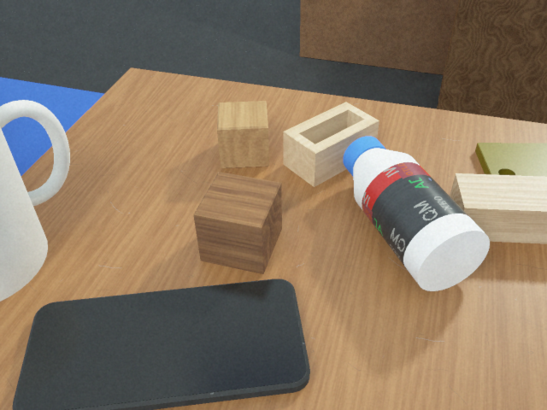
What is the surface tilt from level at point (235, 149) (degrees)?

90

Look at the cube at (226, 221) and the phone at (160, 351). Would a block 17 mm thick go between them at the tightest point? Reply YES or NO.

NO

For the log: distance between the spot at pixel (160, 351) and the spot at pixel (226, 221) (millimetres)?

81

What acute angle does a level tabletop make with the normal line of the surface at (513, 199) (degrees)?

90

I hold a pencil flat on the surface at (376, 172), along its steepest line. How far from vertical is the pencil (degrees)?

53

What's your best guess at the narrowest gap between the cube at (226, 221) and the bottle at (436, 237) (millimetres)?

50

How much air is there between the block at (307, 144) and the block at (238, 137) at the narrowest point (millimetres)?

11

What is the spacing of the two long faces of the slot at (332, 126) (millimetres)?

18

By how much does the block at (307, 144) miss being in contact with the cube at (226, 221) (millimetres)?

51

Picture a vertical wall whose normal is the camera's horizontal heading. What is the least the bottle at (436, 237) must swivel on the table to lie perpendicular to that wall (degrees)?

20

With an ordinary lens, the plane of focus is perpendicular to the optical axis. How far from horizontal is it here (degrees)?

48

